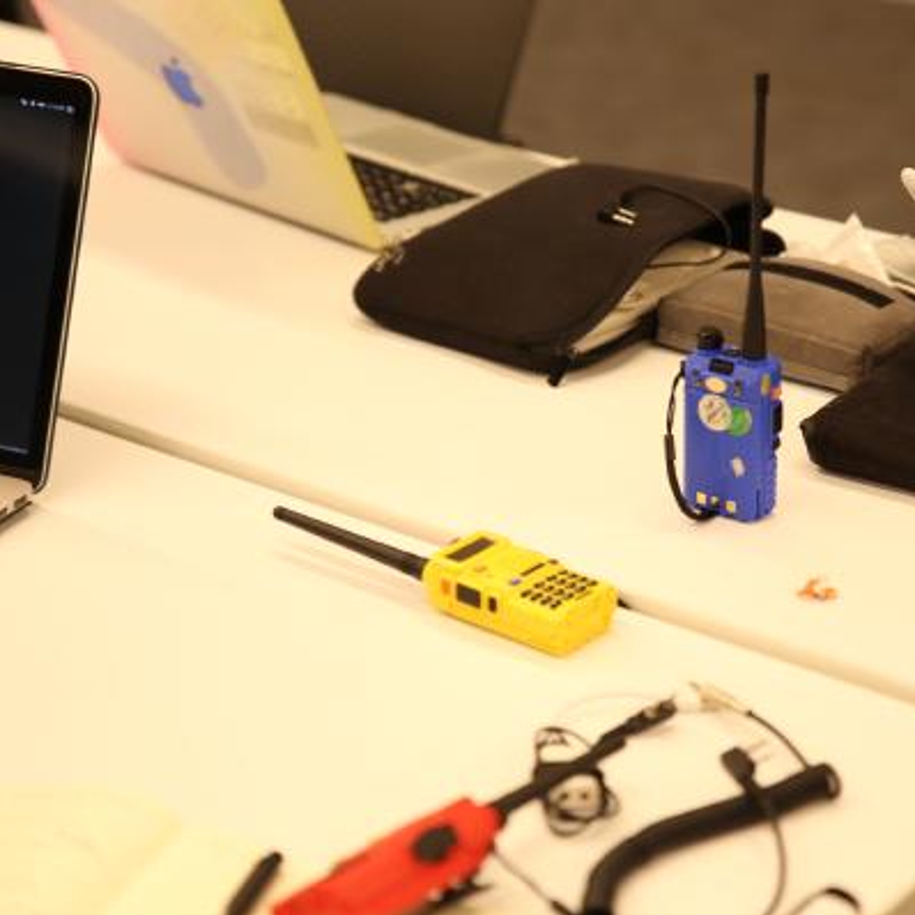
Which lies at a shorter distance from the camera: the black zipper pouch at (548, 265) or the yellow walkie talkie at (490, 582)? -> It's the yellow walkie talkie.
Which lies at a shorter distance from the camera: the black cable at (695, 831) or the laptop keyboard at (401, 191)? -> It's the black cable.
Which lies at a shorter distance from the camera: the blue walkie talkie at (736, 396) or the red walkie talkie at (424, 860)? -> It's the red walkie talkie.
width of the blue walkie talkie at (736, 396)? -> Around 0.06 m, I'd say.
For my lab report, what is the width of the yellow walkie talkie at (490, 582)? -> The yellow walkie talkie at (490, 582): about 0.05 m.
